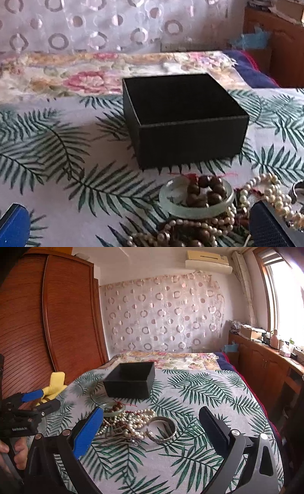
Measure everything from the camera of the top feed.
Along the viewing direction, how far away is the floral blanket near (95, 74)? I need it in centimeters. It's roughly 127.8cm from the lens.
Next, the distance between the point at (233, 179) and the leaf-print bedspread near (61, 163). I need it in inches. Just about 7.7in.
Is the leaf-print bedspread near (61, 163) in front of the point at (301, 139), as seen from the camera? yes
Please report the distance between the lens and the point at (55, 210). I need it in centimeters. The point at (55, 210) sits about 24.2cm away.
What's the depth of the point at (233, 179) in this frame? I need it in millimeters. 288mm from the camera.
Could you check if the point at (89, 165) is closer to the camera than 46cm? yes
